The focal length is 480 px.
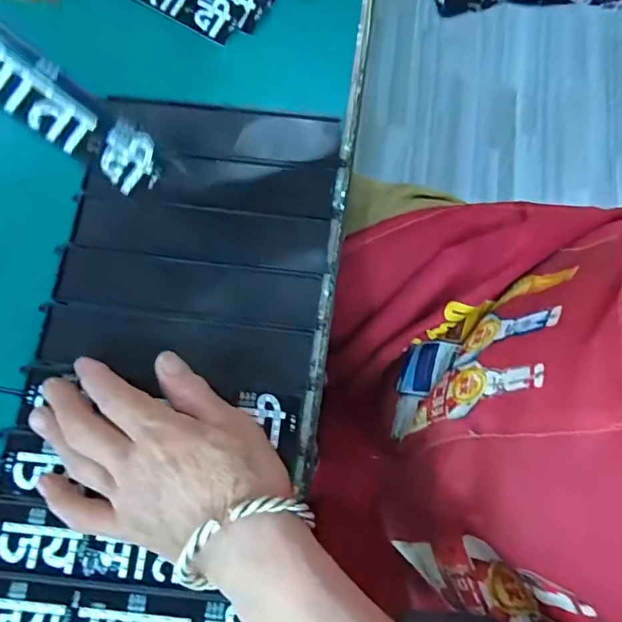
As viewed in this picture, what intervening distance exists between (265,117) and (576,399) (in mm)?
265

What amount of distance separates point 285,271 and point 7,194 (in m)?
0.200

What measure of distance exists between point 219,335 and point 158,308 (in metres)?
0.044

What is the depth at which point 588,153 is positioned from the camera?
1.191 metres

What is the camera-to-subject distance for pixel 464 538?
0.294m

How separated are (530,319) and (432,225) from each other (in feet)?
0.373

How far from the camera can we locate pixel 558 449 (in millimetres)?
242

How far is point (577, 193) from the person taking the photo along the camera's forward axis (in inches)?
49.76

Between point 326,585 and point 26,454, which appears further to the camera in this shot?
point 26,454

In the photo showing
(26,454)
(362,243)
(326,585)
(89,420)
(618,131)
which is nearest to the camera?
(326,585)

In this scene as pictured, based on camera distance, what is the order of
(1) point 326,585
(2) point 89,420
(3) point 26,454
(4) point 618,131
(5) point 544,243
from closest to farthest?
1. (1) point 326,585
2. (2) point 89,420
3. (3) point 26,454
4. (5) point 544,243
5. (4) point 618,131

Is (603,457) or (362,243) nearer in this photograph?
(603,457)

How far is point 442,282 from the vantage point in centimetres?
34.8

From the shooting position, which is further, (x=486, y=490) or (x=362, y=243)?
(x=362, y=243)

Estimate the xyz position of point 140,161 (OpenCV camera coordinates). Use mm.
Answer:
(-99, -87, 277)

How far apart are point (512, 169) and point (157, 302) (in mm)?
1161

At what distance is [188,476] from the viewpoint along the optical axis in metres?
0.238

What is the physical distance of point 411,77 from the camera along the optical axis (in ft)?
3.396

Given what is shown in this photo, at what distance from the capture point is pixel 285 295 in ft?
1.035

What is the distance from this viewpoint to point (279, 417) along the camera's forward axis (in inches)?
11.58

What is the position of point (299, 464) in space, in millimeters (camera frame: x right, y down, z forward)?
(-7, 94, 293)

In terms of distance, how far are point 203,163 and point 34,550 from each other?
0.263m

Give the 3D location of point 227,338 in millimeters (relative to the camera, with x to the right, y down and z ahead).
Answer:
(-53, 18, 307)
